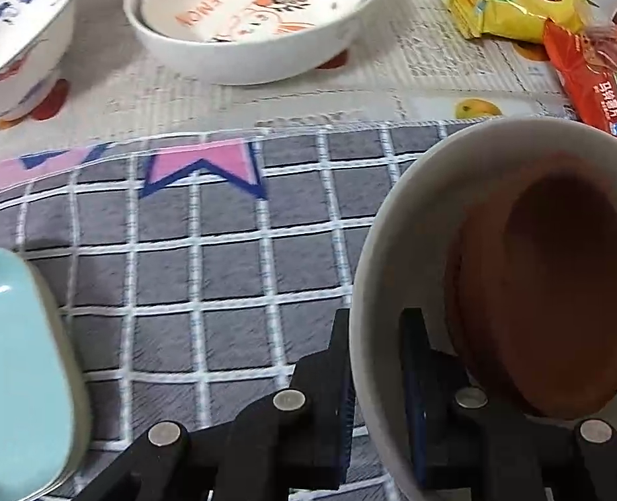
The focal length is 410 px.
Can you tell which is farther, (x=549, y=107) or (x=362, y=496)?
(x=549, y=107)

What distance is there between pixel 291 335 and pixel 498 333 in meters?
0.147

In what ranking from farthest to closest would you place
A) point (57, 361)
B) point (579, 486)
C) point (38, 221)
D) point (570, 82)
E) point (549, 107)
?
point (549, 107) → point (570, 82) → point (38, 221) → point (57, 361) → point (579, 486)

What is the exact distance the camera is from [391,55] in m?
0.301

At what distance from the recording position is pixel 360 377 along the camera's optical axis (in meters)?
0.082

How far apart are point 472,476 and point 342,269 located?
6.68 inches

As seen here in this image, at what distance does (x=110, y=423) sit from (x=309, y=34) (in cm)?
24.5

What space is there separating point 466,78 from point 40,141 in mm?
353

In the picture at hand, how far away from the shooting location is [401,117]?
0.262m

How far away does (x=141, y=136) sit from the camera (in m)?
0.269

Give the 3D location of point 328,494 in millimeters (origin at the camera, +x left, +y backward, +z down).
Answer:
(-5, -179, 123)

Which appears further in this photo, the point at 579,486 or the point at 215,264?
the point at 215,264

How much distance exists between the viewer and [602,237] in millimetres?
102

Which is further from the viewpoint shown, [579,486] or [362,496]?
[362,496]

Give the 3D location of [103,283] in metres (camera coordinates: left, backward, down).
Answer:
(0.126, -0.226, 0.022)

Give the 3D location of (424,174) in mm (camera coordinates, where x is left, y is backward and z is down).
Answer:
(-29, -97, -19)

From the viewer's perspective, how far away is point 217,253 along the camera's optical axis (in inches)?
9.21

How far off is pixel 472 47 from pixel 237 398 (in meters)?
0.333

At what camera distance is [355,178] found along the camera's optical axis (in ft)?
0.812

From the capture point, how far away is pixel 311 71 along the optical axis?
0.961 feet

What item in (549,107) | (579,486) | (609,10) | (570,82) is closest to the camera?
(579,486)

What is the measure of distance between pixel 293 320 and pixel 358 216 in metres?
0.072

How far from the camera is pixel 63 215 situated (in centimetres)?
23.0
